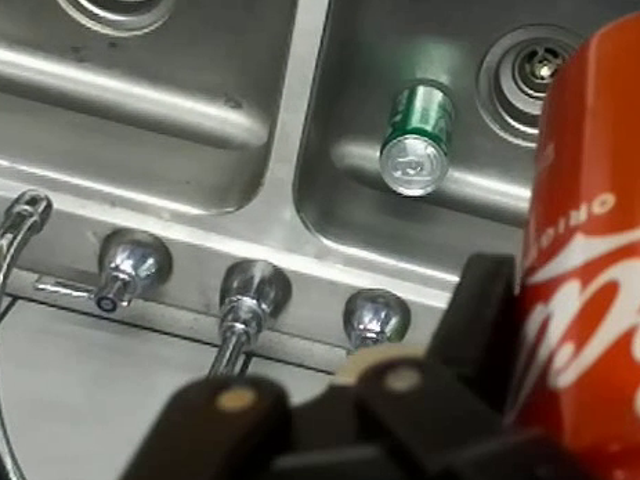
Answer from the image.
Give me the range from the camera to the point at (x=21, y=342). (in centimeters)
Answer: 89.9 centimeters
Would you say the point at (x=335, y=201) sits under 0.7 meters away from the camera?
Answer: No
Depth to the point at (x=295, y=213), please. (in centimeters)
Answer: 83.5 centimeters
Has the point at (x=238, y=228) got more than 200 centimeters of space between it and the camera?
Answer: No
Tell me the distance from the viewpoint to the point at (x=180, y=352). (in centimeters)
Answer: 91.4 centimeters
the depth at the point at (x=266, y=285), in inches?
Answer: 33.8 inches
